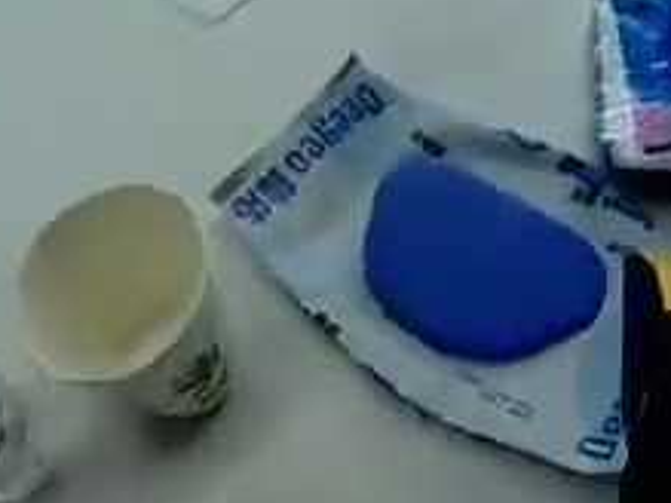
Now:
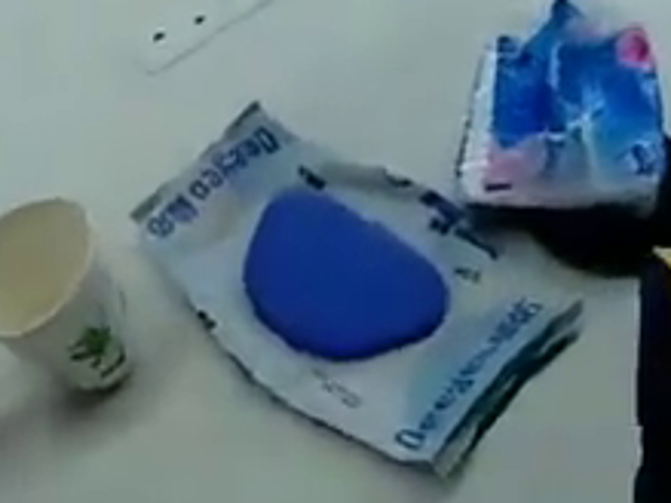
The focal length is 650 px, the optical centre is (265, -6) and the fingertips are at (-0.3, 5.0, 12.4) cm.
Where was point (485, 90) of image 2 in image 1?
[609, 41]
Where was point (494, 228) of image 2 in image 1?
[643, 196]
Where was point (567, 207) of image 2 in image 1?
out of view
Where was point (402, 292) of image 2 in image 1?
[557, 276]
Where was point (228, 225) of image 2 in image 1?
[335, 204]
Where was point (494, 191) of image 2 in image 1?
[656, 153]
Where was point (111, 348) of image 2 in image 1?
[217, 367]
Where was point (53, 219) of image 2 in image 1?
[152, 215]
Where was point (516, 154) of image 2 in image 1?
out of view
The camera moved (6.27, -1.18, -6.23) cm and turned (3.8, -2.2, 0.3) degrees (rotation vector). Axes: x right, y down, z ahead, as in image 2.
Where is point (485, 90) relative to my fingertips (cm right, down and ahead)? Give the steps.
Same point in image 1: (609, 41)
Lens distortion: too large to triangulate
Depth ~ 35.7 cm
Right of the camera ~ 12.7 cm
Down from the camera ~ 5.5 cm
From the fingertips = (right, down, depth) - fingertips = (12.7, 5.5, 35.7) - (-0.3, 5.0, 12.4) = (13.0, 0.5, 23.3) cm
Between the fingers? no
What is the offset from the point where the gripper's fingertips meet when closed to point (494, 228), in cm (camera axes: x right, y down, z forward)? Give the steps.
Same point in image 1: (643, 196)
Lens distortion: too large to triangulate
Depth ~ 29.3 cm
Right of the camera ~ 11.3 cm
Down from the camera ~ 11.6 cm
From the fingertips = (right, down, depth) - fingertips = (11.3, 11.6, 29.3) - (-0.3, 5.0, 12.4) = (11.6, 6.6, 16.9) cm
Between the fingers? no
